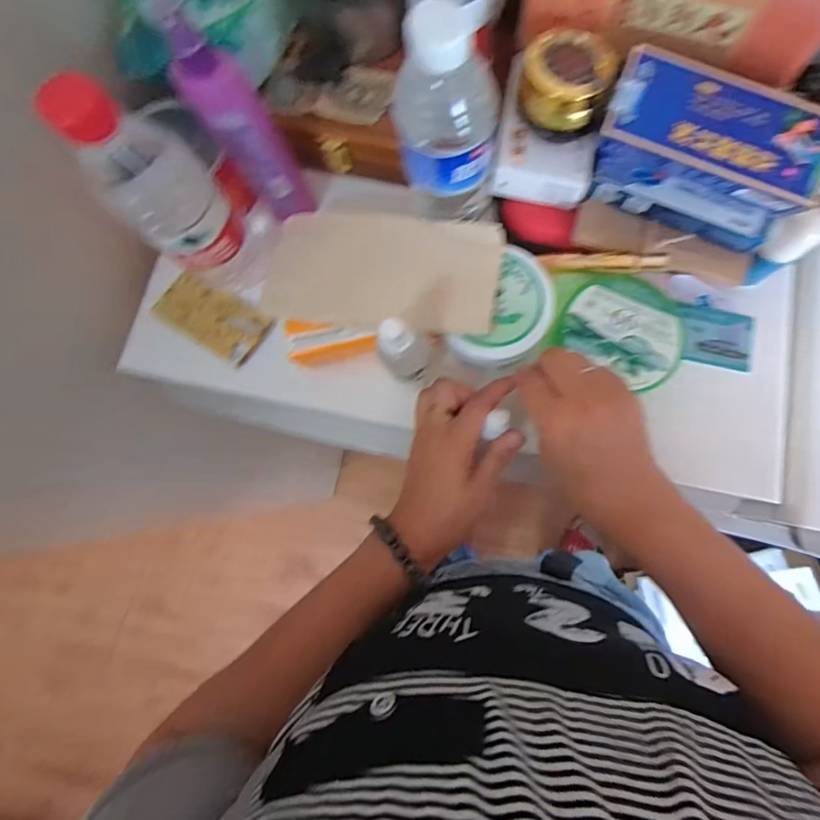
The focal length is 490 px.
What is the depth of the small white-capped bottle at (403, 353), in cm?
33.3
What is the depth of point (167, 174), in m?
0.325
